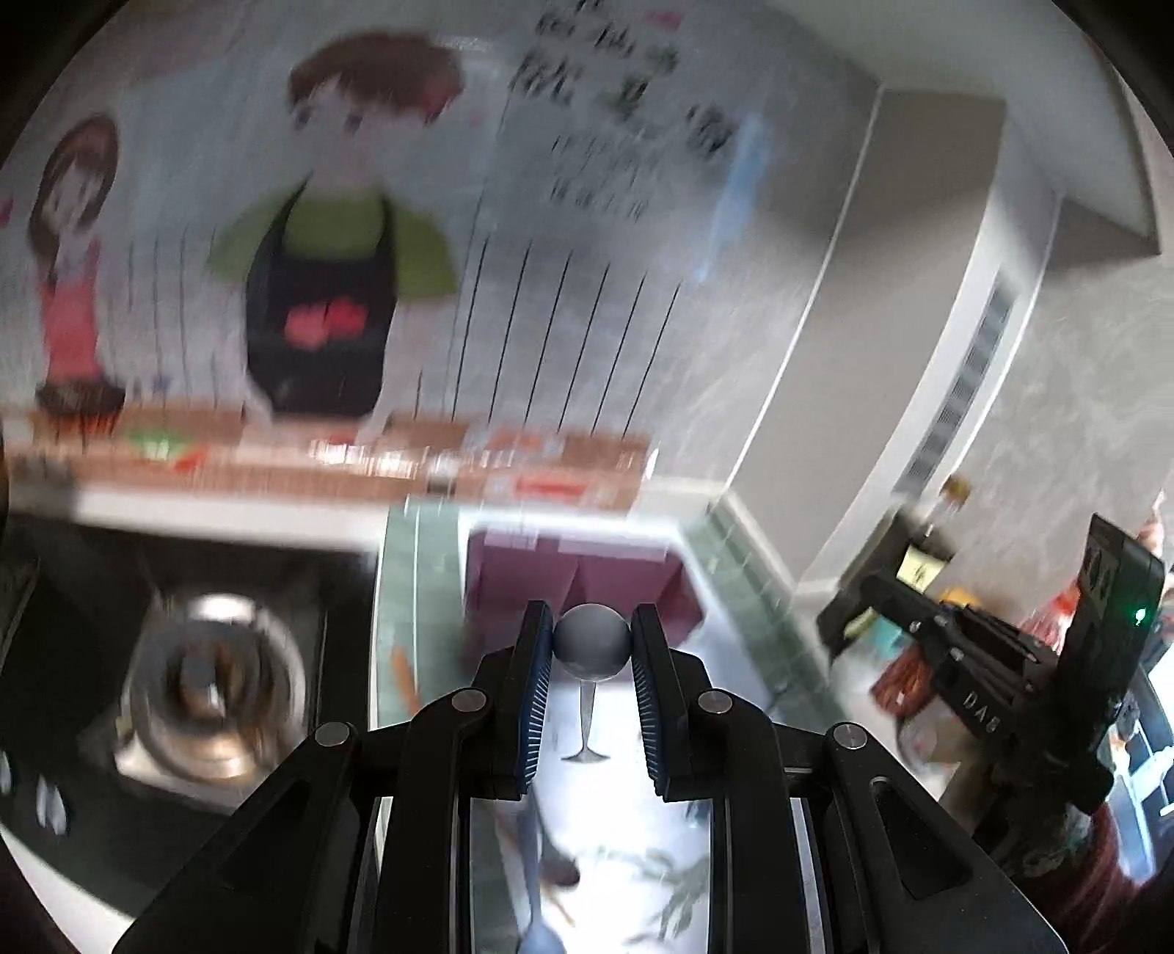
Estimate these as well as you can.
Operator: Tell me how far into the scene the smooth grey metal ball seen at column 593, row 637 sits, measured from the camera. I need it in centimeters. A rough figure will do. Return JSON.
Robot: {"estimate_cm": 11}
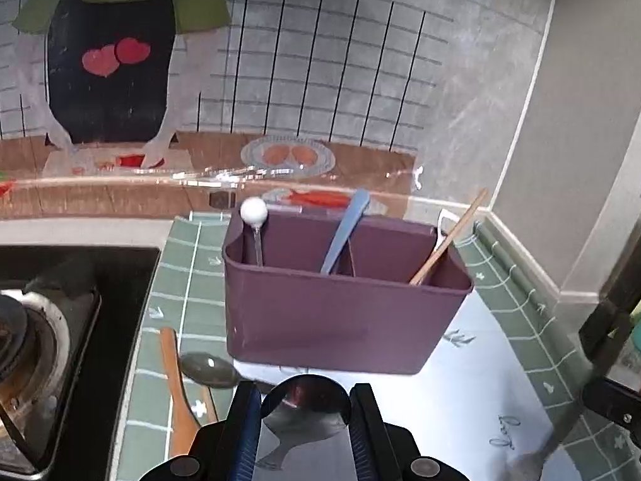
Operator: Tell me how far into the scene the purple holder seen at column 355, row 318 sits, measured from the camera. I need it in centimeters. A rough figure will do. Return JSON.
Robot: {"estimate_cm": 29}
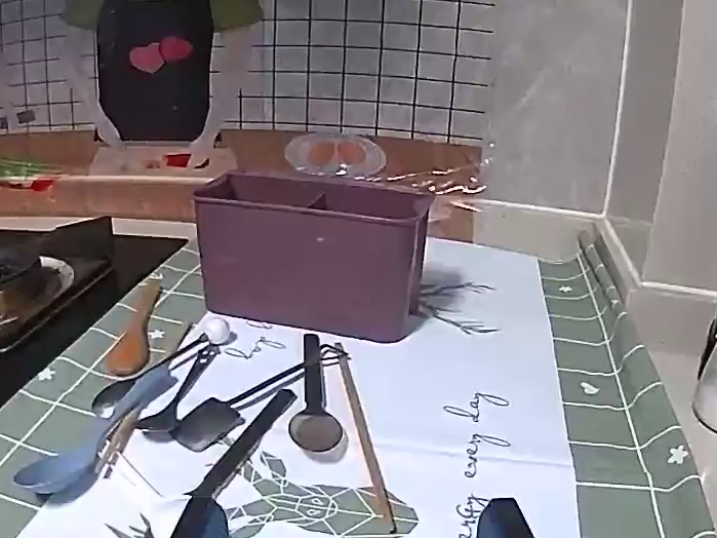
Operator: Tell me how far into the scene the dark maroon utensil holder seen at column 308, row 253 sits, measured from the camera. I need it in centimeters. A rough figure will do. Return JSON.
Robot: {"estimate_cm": 49}
